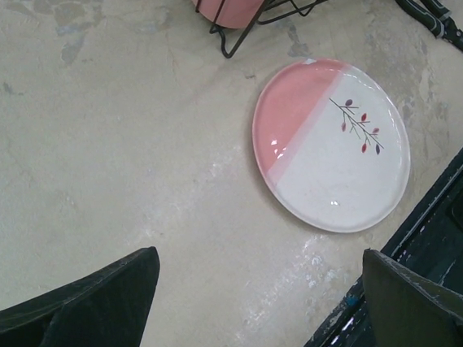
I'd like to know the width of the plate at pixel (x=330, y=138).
Around 21.1 cm
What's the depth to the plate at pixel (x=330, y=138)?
Around 41.6 cm
